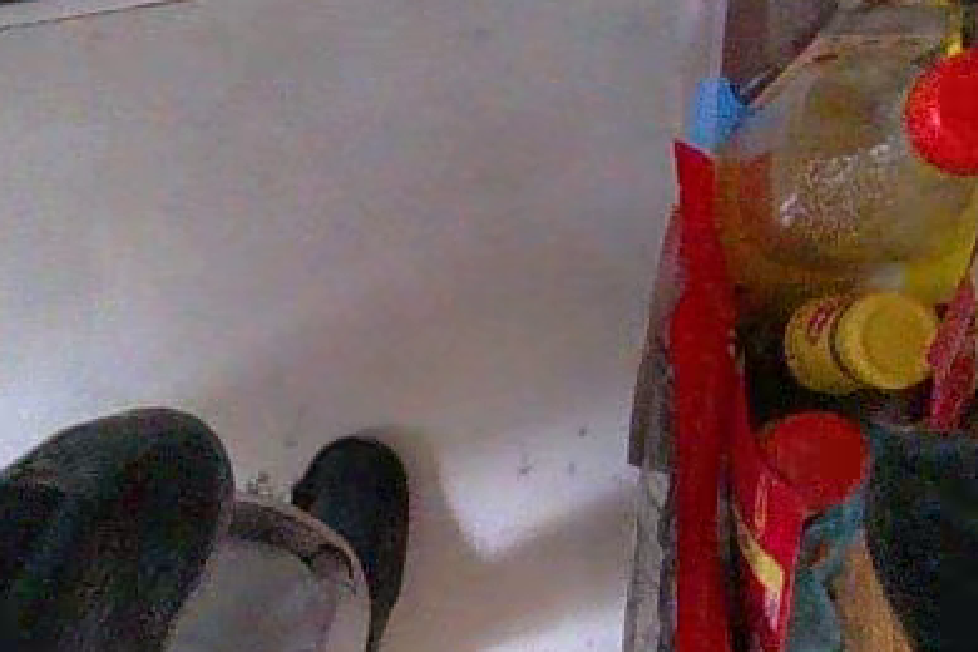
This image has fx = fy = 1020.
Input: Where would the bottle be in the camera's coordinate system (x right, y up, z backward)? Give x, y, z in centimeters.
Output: (10.5, 0.1, -27.6)
